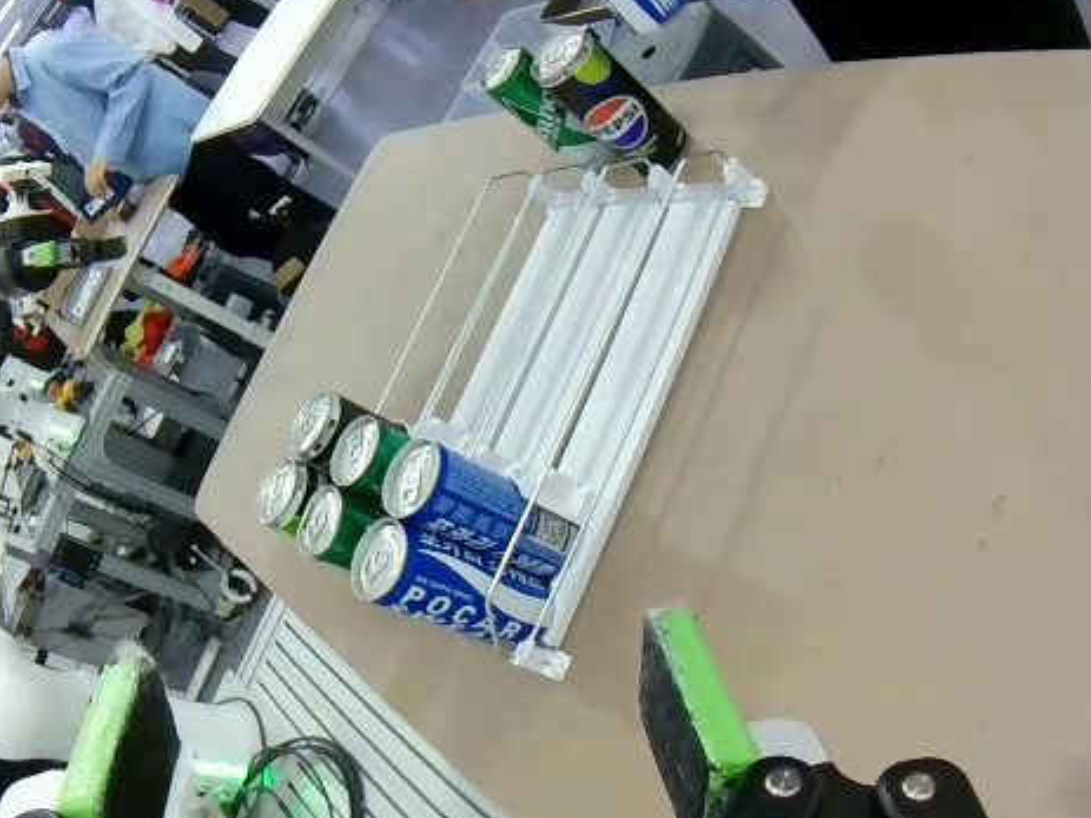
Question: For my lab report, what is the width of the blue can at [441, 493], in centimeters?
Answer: 5.1 cm.

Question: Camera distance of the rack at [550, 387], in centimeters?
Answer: 67.1 cm.

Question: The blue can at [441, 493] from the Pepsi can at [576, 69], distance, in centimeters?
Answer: 34.1 cm.

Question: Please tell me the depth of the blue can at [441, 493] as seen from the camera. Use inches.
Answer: 19.8 in.

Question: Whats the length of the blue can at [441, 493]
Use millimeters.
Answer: 130 mm.

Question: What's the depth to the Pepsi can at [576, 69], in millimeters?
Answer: 610 mm.

